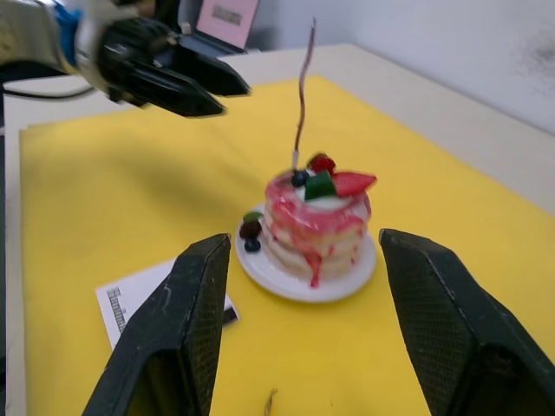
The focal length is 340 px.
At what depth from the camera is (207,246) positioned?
0.086 meters

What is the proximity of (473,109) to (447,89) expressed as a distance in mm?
97

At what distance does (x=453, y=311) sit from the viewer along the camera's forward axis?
0.063 metres

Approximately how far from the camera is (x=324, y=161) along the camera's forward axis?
0.856 feet

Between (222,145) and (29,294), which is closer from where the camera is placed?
(29,294)

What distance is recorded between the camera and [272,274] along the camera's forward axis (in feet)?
0.886

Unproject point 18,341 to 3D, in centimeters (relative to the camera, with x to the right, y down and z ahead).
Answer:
(-18.2, 9.6, 23.2)

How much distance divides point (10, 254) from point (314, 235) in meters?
0.271

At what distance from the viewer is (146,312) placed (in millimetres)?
65

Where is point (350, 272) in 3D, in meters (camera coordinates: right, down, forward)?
(0.058, 0.054, 0.267)

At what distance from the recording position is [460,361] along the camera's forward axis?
0.202ft

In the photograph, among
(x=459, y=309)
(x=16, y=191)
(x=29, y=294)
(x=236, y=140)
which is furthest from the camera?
(x=236, y=140)

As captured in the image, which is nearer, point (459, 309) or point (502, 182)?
point (459, 309)

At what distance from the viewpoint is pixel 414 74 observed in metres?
0.774

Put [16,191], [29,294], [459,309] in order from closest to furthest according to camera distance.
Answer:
[459,309]
[29,294]
[16,191]

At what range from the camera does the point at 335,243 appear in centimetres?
24.4

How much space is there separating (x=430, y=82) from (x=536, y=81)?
200mm

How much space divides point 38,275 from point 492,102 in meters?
0.785

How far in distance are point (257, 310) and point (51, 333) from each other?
0.147 m

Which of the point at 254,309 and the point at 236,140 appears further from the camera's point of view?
the point at 236,140

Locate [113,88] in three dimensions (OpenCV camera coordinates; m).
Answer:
(-0.130, -0.091, 0.262)

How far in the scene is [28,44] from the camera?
0.277m

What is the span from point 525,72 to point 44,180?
2.550 ft
